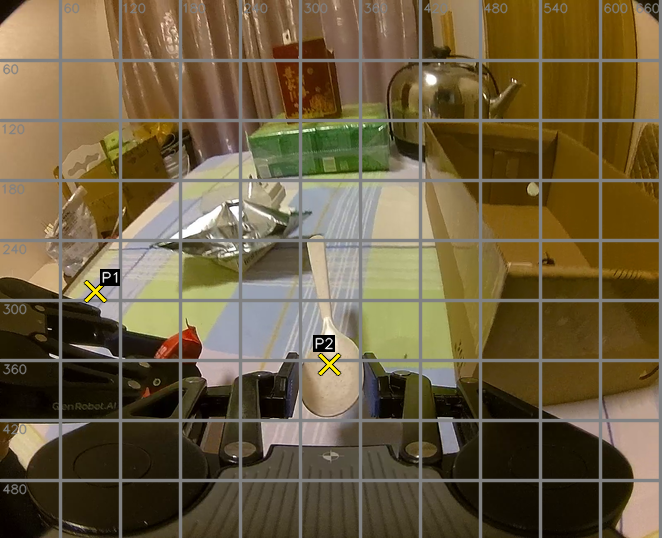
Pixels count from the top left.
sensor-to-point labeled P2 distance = 141 mm
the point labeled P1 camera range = 387 mm
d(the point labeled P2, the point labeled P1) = 445 mm
